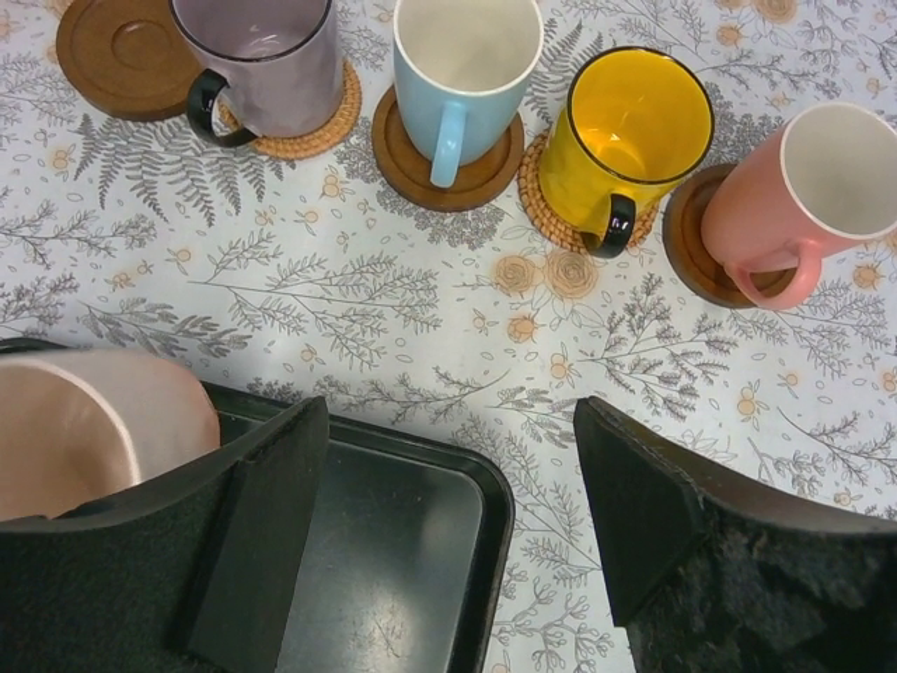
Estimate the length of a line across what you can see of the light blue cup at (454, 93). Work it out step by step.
Real span ~ 7.3 cm
Opposite edges: (397, 93), (523, 93)
Apparent span = 523 - 397 = 126 px
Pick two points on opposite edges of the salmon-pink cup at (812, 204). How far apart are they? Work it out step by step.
Real span ~ 7.5 cm
Opposite edges: (763, 143), (847, 248)
Apparent span = sqrt((847 - 763)**2 + (248 - 143)**2) = 134 px
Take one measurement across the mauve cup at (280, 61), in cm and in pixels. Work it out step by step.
Real span ~ 8.5 cm
Opposite edges: (201, 73), (341, 53)
Apparent span = sqrt((341 - 201)**2 + (73 - 53)**2) = 141 px
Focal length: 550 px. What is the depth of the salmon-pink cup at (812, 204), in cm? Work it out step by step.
Depth = focal length * real span / apparent span = 550 * 7.5 / 134 = 30.8 cm
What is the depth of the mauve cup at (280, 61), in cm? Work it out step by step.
Depth = focal length * real span / apparent span = 550 * 8.5 / 141 = 33.2 cm
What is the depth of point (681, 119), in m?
0.339
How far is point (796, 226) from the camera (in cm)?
30.3
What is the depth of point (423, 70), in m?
0.355
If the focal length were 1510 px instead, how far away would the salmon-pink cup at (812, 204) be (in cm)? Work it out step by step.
Depth = focal length * real span / apparent span = 1510 * 7.5 / 134 = 84.5 cm
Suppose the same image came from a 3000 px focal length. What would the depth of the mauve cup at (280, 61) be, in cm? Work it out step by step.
Depth = focal length * real span / apparent span = 3000 * 8.5 / 141 = 180.9 cm
